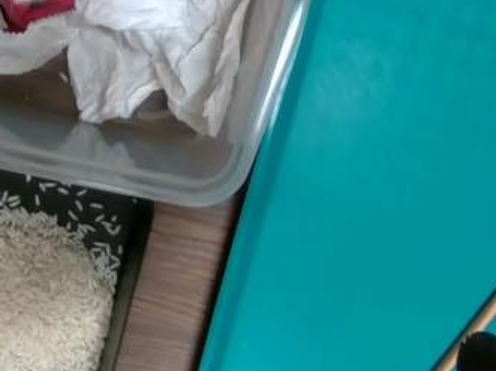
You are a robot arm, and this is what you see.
How much lateral travel brings the tool tip in line with the teal tray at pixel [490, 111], in cm? Leave out the unit. Use signs: + is right.
Answer: 15.7
depth from camera for the teal tray
(Unit: cm) Leave out the unit.
Answer: 28.9
